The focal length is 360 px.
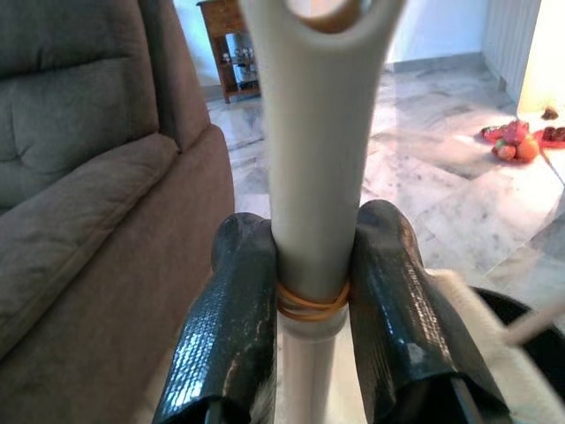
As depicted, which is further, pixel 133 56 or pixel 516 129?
pixel 516 129

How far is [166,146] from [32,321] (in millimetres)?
505

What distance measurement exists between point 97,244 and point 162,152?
0.311 metres

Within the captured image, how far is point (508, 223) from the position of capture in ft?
3.984

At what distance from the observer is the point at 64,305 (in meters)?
0.570

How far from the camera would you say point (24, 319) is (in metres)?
0.505

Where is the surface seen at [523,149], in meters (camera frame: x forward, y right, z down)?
(1.450, 0.965, -0.249)

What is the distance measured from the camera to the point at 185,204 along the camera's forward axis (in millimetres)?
929

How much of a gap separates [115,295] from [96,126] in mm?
411

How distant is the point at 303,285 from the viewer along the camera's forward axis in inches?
3.46

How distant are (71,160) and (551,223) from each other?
1428 mm

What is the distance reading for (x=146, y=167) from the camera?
825mm

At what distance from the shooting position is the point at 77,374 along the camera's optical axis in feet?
1.948

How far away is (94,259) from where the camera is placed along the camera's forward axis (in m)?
0.639

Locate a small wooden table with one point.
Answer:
(232, 44)

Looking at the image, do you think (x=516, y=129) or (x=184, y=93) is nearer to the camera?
(x=184, y=93)

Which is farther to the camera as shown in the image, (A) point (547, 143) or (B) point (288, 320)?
(A) point (547, 143)

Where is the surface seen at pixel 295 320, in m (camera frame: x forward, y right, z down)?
(0.094, 0.003, 0.028)
